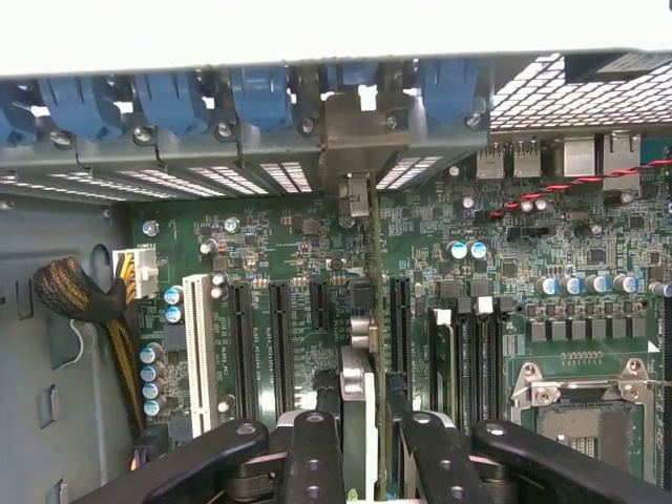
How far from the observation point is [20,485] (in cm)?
14.2

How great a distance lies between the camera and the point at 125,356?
0.202m

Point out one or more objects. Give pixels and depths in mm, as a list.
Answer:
- blue plastic slot latches (263,99): 88 mm
- pale metal bracket (355,193): 152 mm
- gpu (357,404): 132 mm

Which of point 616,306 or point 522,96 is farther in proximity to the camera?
point 616,306

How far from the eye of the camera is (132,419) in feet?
0.689

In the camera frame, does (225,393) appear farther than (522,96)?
Yes

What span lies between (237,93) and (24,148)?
58mm

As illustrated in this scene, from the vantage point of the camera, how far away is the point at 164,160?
0.104 m

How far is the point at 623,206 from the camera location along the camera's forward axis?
21.0cm

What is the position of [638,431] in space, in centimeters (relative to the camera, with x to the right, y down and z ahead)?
(16.1, 9.2, 21.7)

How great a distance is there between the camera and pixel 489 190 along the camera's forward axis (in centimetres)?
20.9

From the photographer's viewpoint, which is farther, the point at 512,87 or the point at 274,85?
the point at 512,87

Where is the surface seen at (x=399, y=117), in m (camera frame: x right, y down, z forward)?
(0.016, -0.034, 0.101)

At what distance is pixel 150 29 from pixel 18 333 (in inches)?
5.22

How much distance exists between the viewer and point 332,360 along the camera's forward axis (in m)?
0.215

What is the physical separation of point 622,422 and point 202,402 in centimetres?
21.9

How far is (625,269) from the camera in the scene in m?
0.213
